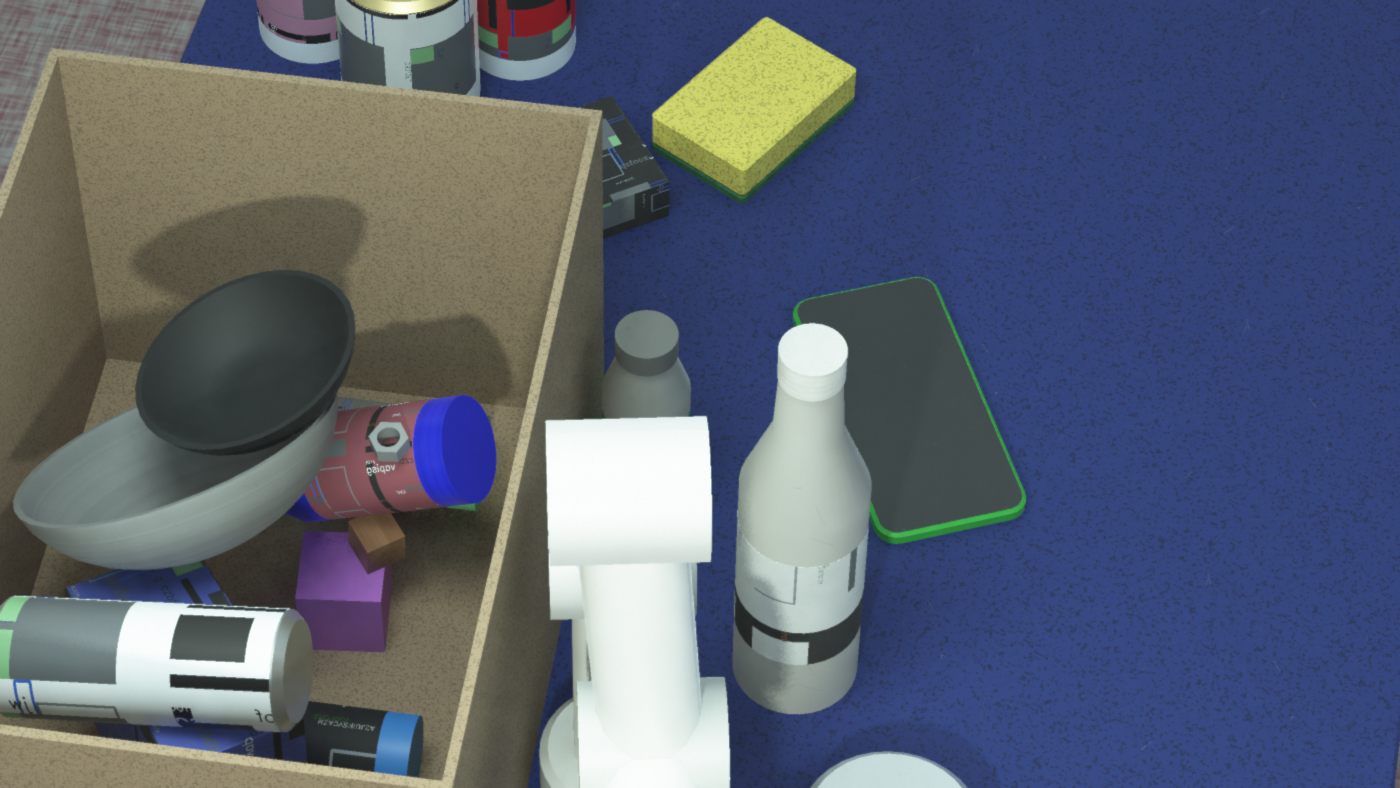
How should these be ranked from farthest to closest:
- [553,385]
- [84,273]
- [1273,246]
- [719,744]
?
1. [1273,246]
2. [84,273]
3. [553,385]
4. [719,744]

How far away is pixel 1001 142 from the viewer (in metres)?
2.044

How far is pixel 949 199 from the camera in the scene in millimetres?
2017

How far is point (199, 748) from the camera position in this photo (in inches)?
64.44

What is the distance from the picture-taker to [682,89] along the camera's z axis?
202.6cm

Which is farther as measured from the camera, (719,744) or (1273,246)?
(1273,246)

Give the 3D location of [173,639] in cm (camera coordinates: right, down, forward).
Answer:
(-22.4, 10.5, 162.0)

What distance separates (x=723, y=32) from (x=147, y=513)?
578mm

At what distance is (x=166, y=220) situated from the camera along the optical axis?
1845 millimetres

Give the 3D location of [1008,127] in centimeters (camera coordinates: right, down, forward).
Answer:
(16.7, -14.4, 205.2)

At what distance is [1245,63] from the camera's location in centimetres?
208.5

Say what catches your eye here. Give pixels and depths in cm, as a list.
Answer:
- sponge (753, 110): 201.7 cm
- nut (385, 433): 174.4 cm

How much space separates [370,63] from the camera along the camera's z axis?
6.509ft

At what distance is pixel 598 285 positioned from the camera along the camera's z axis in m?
1.821

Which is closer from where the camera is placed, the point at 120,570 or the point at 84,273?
the point at 120,570

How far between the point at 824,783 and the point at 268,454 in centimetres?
29.8

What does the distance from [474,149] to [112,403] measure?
264 millimetres

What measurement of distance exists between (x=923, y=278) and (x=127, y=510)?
452mm
